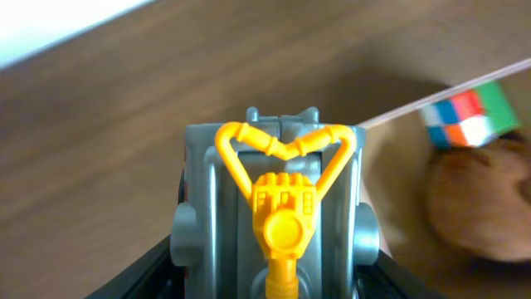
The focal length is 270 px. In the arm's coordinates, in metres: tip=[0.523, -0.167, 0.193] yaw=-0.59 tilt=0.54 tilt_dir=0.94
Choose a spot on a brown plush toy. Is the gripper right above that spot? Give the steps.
Brown plush toy: at (479, 178)
Where the gripper would land: (263, 245)
Offset right in the picture ≈ 0.198 m
Offset up in the picture ≈ 0.022 m
Picture right, in the arm's axes = (cos(yaw), sin(yaw)) = (cos(-0.59), sin(-0.59)) = (0.831, -0.556)
Picture up, in the arm's axes = (-sin(yaw), cos(yaw)) = (0.556, 0.831)
Move = offset right * picture right + offset up * picture up = 0.198 * (0.831, -0.556) + 0.022 * (0.556, 0.831) = (0.177, -0.092) m
Goal = tip + move = (0.523, -0.167) + (0.177, -0.092) = (0.700, -0.259) m
Length of the move = sqrt(0.177^2 + (-0.092)^2) = 0.199 m
Lined up (within 0.02 m)? 0.199 >= 0.02, so no
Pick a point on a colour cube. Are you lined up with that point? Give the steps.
Colour cube: at (470, 117)
Where the gripper would land: (263, 245)
Offset right in the picture ≈ 0.196 m
Offset up in the picture ≈ 0.078 m
Picture right, in the arm's axes = (cos(yaw), sin(yaw)) = (cos(-0.59), sin(-0.59)) = (0.831, -0.556)
Picture up, in the arm's axes = (-sin(yaw), cos(yaw)) = (0.556, 0.831)
Move = offset right * picture right + offset up * picture up = 0.196 * (0.831, -0.556) + 0.078 * (0.556, 0.831) = (0.206, -0.044) m
Goal = tip + move = (0.523, -0.167) + (0.206, -0.044) = (0.729, -0.211) m
Length of the move = sqrt(0.206^2 + (-0.044)^2) = 0.211 m
Lined up (within 0.02 m)? 0.211 >= 0.02, so no
